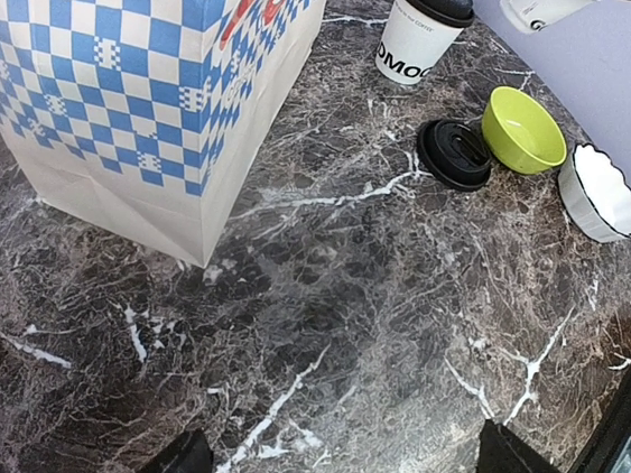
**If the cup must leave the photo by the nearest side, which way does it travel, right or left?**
right

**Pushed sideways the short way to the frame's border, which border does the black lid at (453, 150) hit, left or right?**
right

